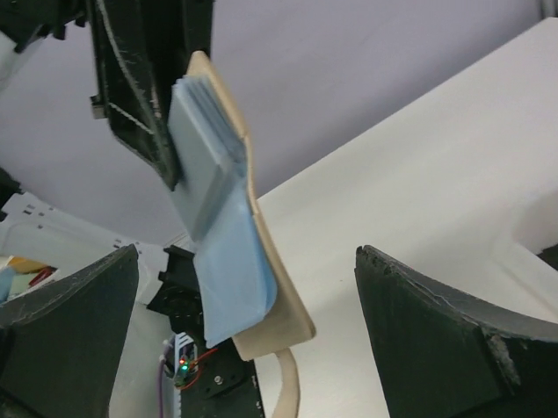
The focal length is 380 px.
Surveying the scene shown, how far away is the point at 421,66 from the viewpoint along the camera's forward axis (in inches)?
29.54

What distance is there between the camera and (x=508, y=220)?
46.6cm

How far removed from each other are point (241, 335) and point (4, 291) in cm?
92.2

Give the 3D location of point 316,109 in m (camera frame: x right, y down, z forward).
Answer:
(0.072, -0.195, 0.751)

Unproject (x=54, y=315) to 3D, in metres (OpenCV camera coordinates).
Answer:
(-0.051, 0.024, 0.081)

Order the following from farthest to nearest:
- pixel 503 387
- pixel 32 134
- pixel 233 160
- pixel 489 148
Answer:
pixel 32 134 > pixel 489 148 > pixel 233 160 > pixel 503 387

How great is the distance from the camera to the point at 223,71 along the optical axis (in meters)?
0.673

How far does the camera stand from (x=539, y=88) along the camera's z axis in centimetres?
60.1

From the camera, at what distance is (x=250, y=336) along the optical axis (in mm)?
186

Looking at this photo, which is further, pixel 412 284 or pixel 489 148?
pixel 489 148

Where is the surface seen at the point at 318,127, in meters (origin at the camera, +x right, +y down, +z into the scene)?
(0.078, -0.163, 0.773)

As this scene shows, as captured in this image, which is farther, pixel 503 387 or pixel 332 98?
pixel 332 98

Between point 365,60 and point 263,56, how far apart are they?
19.5 cm

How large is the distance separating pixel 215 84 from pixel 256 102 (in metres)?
0.541

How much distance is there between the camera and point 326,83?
72.8 centimetres

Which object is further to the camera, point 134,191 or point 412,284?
point 134,191

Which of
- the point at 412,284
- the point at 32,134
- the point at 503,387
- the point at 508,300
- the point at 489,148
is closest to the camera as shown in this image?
the point at 503,387

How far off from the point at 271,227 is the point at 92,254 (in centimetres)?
33.1

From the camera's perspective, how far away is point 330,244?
58.3 centimetres

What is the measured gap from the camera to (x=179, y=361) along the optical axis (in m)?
0.550

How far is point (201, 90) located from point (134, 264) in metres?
0.100

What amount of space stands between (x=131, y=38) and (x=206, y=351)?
445mm

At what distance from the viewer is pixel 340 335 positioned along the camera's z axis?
467 mm
